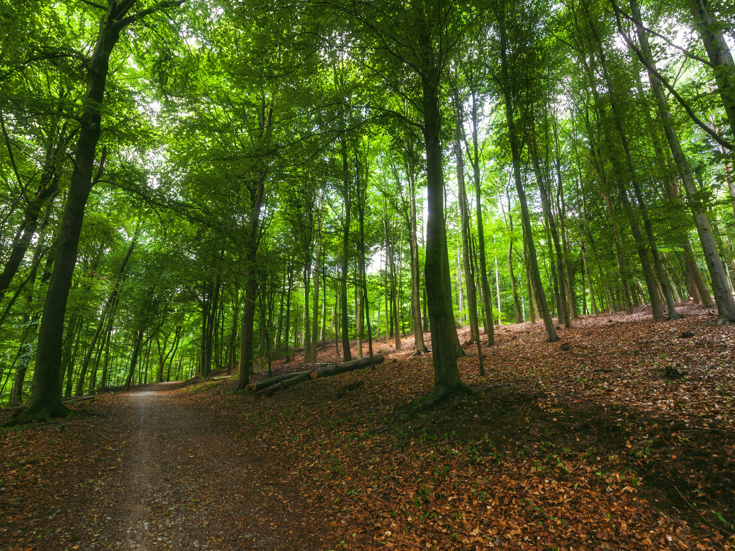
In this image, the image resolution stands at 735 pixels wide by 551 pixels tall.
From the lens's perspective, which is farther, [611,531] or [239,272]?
[239,272]

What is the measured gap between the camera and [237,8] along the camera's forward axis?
676cm

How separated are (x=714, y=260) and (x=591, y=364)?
5.99 metres

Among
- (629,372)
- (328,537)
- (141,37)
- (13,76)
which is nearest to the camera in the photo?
(328,537)

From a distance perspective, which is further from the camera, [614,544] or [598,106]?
[598,106]

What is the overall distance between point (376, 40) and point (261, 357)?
1198 centimetres

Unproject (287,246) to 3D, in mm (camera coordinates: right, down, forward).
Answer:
(-3615, -1312, 14101)

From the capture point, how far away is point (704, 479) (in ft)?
10.9

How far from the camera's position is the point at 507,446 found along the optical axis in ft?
15.4

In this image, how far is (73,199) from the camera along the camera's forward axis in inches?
328

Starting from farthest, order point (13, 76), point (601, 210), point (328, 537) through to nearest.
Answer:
1. point (601, 210)
2. point (13, 76)
3. point (328, 537)

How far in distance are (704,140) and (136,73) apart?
18084 mm

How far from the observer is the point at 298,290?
30.8 metres

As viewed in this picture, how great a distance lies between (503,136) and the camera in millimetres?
11303

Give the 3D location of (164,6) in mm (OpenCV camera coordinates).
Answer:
(-6080, -8046, 9325)

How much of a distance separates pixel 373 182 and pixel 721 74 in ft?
49.0

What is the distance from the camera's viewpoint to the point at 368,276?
21516 mm

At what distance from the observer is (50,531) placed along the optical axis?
364cm

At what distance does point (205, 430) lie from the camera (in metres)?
8.31

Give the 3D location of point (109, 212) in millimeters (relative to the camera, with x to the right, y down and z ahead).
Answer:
(-11547, -2809, 13927)

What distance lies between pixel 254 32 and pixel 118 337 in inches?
1042

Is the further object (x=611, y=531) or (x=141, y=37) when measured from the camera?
(x=141, y=37)

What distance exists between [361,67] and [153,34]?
8586mm
